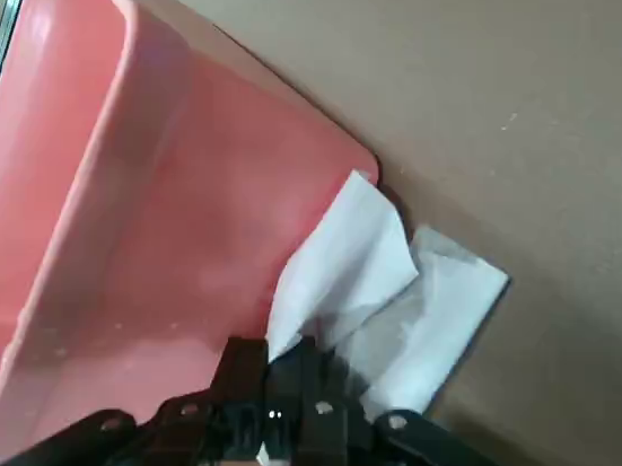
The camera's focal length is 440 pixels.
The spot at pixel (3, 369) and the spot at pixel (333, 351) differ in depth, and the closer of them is the spot at pixel (3, 369).
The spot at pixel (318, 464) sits 3.2 in from the camera.
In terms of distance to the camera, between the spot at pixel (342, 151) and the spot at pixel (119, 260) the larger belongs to the spot at pixel (342, 151).
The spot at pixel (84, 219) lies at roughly 4.1 in from the camera.
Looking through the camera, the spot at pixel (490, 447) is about 4.9 in away.
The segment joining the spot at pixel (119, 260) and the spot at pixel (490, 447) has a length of 4.5 in.
